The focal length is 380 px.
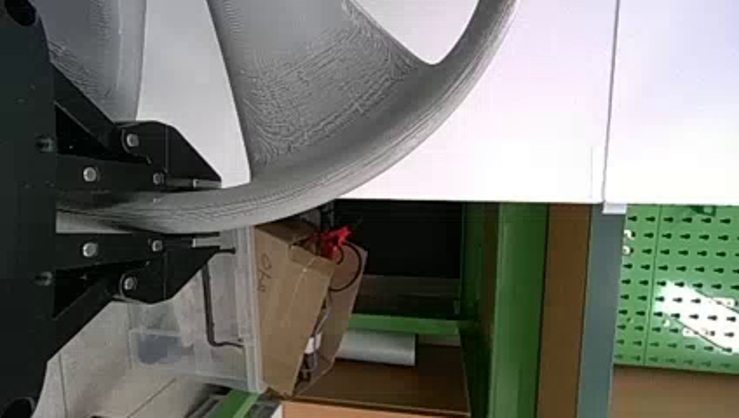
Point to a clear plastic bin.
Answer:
[190, 340]

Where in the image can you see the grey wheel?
[349,145]

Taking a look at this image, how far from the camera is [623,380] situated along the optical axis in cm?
111.6

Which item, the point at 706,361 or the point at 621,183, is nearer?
the point at 621,183

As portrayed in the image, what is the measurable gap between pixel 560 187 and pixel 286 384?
2.088 ft

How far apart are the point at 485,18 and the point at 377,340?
1.144 metres

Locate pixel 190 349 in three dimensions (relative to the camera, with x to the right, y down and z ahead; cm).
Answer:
(-34.5, 26.2, 71.4)

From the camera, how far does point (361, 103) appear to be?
0.146 metres

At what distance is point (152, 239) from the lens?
119 mm

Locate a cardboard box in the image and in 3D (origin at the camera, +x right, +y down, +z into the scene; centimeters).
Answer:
(291, 305), at (-15.6, 18.3, 73.8)

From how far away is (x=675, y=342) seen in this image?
1.134 m

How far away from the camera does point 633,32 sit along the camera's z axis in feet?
1.021

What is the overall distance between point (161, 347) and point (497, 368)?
59.8 centimetres

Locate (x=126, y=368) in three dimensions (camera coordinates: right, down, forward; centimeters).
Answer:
(-41.6, 26.5, 63.1)

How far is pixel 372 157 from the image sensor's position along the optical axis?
0.127m

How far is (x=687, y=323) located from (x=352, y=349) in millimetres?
1020

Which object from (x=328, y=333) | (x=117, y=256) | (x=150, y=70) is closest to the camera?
(x=117, y=256)

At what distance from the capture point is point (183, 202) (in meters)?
0.120

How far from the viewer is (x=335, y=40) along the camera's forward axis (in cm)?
14.5

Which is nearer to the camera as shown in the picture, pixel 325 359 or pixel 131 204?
pixel 131 204
